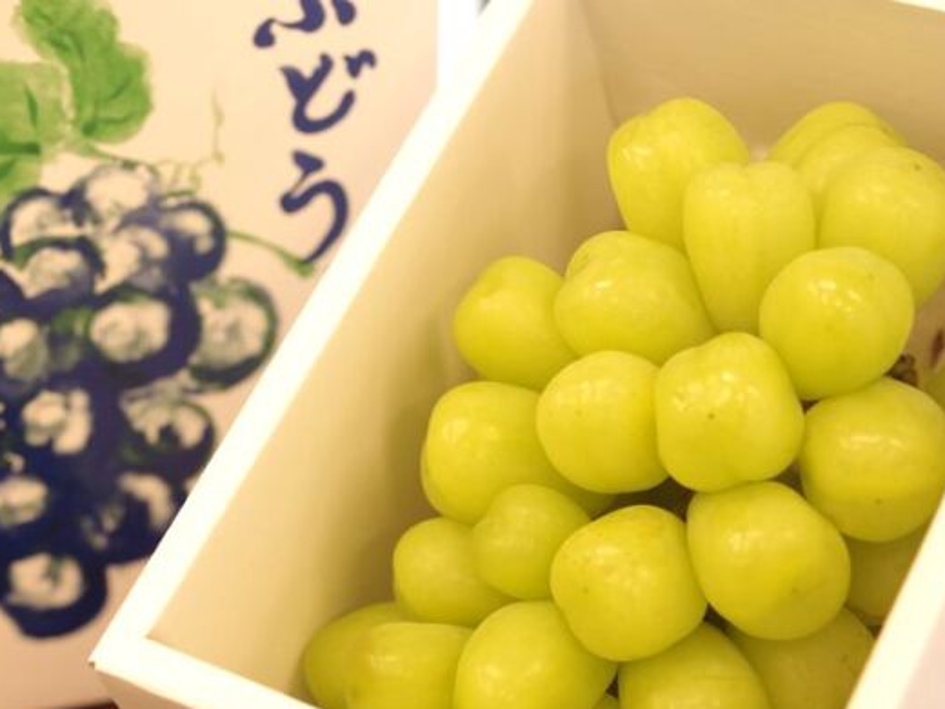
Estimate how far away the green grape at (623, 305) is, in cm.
49.0
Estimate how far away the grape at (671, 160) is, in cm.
50.2
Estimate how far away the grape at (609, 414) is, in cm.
47.3
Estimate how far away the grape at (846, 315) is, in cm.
46.3
